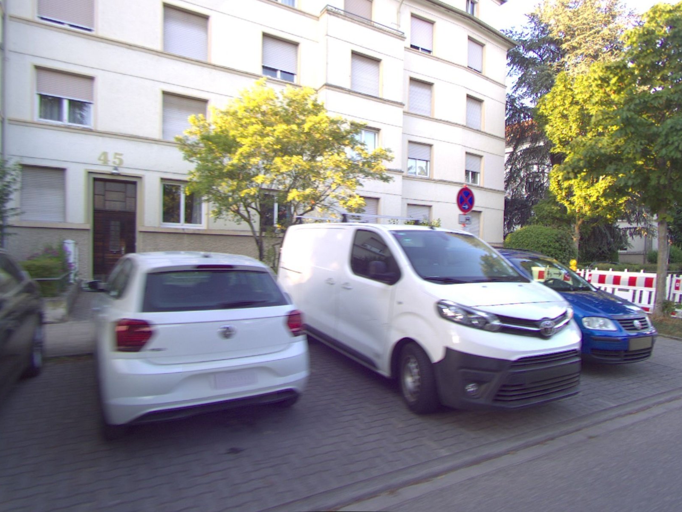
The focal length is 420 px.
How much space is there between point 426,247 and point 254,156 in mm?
6798

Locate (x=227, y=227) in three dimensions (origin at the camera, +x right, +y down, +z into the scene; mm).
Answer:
(-4362, -1045, 16172)

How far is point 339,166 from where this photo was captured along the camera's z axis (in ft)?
35.5

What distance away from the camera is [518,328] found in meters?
3.77

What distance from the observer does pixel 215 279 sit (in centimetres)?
360

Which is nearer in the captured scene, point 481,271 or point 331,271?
point 481,271

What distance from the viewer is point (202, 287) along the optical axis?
343 centimetres

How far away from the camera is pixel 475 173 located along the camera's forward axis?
932 inches

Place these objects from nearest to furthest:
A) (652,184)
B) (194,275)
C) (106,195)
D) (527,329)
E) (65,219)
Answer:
(194,275), (527,329), (652,184), (65,219), (106,195)

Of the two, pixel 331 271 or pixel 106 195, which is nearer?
pixel 331 271

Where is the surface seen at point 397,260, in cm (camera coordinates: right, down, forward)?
(59, 5, 438)

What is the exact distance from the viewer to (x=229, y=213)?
14.4 metres

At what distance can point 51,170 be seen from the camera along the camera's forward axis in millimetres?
13567

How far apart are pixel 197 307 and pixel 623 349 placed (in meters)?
5.46

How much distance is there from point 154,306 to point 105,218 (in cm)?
1315

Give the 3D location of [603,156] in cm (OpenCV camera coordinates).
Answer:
(641, -232, 1018)

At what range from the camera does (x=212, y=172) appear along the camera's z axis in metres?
11.1

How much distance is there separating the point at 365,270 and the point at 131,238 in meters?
12.8

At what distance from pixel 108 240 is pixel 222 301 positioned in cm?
1332

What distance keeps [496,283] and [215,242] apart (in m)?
13.4

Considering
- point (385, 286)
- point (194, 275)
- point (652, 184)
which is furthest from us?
point (652, 184)

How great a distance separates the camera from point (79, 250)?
545 inches

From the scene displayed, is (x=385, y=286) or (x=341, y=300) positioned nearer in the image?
(x=385, y=286)
